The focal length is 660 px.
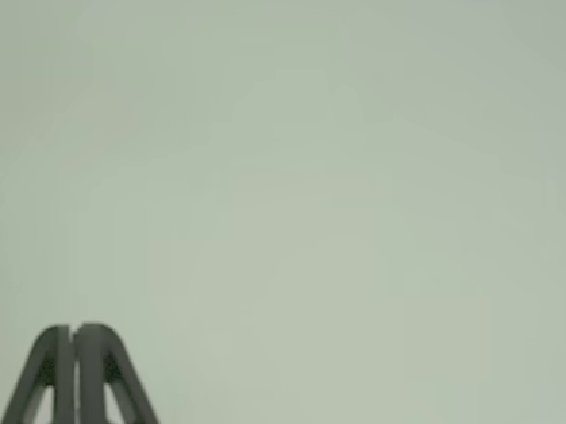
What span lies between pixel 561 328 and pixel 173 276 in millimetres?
457

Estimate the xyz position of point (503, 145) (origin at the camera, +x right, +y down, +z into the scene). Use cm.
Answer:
(20.8, -6.3, 76.8)

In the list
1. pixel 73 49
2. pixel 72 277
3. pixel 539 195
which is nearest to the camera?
pixel 73 49

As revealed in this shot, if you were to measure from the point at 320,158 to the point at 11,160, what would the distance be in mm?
313

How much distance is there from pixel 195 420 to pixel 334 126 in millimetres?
386

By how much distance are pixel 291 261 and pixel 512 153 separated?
23.8 cm

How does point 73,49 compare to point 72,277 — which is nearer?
point 73,49

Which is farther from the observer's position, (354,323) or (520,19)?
(354,323)

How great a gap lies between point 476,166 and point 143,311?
1.216ft

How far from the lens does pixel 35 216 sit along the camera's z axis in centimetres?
66.4

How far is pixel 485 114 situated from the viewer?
2.460 feet

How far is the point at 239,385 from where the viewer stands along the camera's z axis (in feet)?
2.655

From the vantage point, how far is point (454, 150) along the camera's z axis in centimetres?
75.7

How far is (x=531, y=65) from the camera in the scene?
29.20 inches

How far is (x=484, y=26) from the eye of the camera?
0.714 m

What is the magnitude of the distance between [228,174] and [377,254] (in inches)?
7.58

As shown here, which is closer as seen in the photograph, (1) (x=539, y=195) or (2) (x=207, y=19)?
(2) (x=207, y=19)

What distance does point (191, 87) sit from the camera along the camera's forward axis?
65.9cm

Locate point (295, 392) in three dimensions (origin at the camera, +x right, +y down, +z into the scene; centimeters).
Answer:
(1.6, 21.9, 83.3)

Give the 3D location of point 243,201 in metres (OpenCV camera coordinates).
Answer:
(-0.041, -0.011, 0.719)

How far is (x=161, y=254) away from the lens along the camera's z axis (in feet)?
2.358

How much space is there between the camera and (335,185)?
73.9 centimetres

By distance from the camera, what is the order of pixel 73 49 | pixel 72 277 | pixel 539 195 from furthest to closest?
pixel 539 195
pixel 72 277
pixel 73 49
